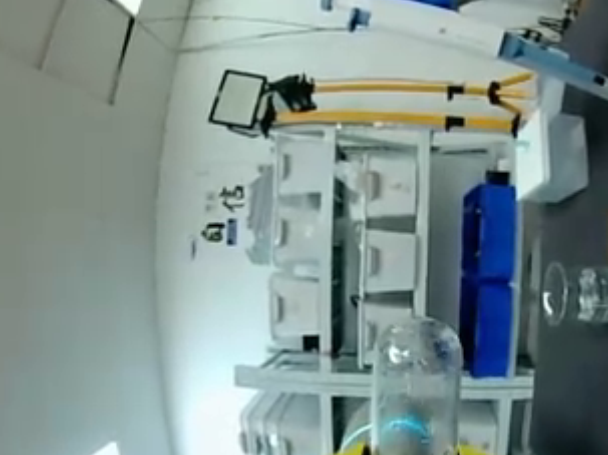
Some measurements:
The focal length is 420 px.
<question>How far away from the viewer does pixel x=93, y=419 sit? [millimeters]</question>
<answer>I'd estimate 1996 mm.</answer>
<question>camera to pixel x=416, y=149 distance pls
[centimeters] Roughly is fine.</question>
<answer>The depth is 216 cm.</answer>
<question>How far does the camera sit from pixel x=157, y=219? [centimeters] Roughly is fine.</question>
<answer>Its depth is about 274 cm.</answer>
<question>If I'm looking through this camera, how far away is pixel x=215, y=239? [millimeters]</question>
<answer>Somewhere near 2613 mm.</answer>
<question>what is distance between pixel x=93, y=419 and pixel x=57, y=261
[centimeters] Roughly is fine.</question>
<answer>About 88 cm, straight-line.</answer>
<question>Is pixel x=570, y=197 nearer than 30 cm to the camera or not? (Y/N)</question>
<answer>N</answer>
